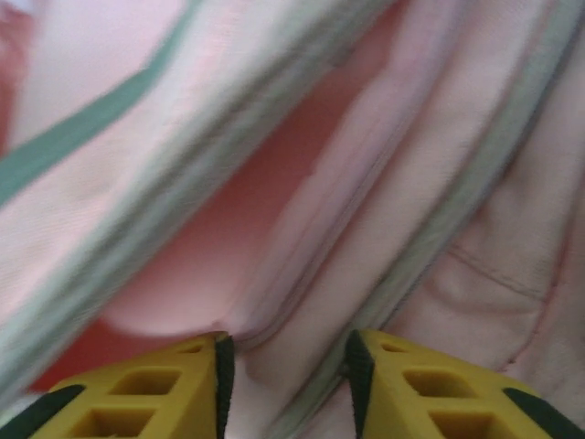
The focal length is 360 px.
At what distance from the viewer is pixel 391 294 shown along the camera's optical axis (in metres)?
0.10

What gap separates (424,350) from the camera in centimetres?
7.7

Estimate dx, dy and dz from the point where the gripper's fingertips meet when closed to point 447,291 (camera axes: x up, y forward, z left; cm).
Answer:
(1.3, 0.9, -4.4)

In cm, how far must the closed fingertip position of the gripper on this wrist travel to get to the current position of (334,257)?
2.7

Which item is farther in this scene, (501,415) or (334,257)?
(334,257)

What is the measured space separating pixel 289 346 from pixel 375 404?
0.04 metres

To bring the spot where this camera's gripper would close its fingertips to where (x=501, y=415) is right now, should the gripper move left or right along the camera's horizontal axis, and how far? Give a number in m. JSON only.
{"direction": "right", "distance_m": 0.032}

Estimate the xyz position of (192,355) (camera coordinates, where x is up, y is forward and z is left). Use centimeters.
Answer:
(-2.9, 7.5, 2.1)

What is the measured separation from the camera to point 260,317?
0.10 m

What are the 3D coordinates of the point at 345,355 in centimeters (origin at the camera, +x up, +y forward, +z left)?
(-3.8, 10.0, -1.5)

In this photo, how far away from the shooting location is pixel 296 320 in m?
0.10

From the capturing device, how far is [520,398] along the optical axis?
0.06 meters

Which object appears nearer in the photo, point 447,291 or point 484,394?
point 484,394

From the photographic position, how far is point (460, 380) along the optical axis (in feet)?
0.22

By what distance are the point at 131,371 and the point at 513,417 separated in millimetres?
67

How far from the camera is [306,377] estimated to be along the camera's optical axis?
0.10 metres

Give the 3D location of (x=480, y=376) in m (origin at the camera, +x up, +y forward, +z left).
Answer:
(-0.030, 0.066, -0.035)

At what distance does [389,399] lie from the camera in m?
0.06

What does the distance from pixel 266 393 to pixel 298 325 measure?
0.02 m

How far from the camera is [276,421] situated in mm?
105

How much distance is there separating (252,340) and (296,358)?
0.044ft

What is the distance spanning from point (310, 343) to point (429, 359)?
36 mm

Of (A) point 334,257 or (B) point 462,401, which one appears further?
(A) point 334,257

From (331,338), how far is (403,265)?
2.9 cm
